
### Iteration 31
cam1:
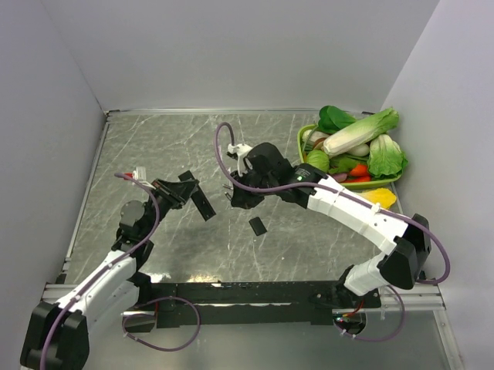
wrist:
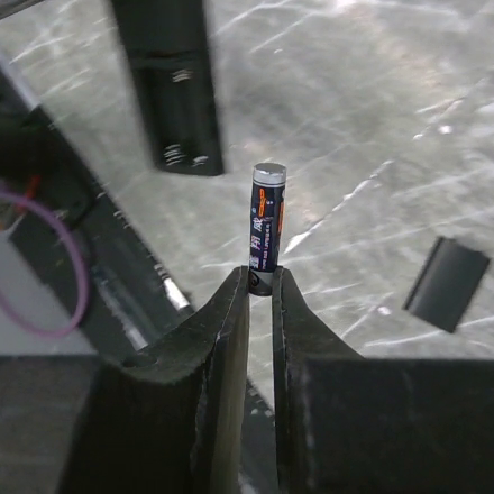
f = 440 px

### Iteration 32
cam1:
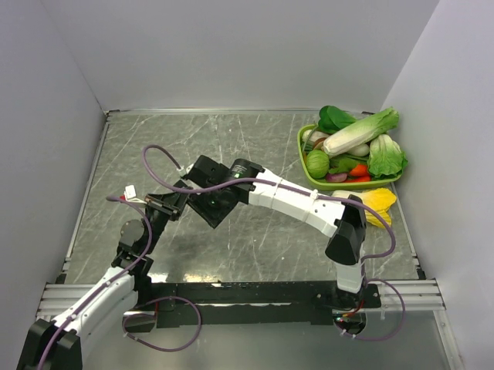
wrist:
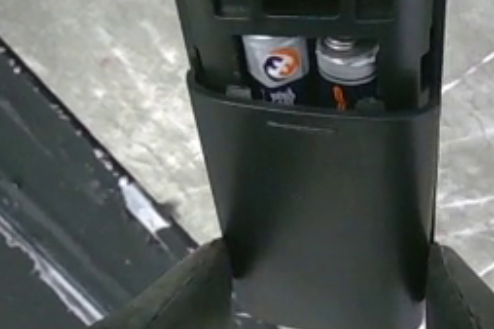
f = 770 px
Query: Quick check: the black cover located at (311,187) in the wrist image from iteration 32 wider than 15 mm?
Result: Yes
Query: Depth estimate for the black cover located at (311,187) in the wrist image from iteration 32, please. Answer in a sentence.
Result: The camera is separated from the black cover located at (311,187) in the wrist image from iteration 32 by 126 mm.
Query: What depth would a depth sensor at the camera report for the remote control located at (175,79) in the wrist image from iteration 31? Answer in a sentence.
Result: In camera coordinates, the remote control located at (175,79) in the wrist image from iteration 31 has a depth of 178 mm.
